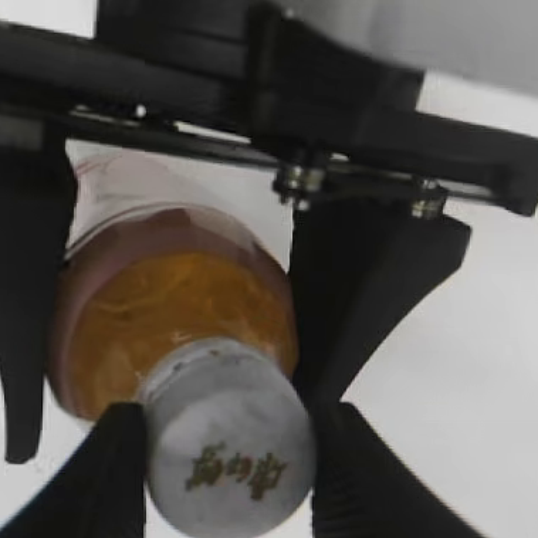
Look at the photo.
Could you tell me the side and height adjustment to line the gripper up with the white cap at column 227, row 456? left by 0.001 meters; up by 0.008 meters
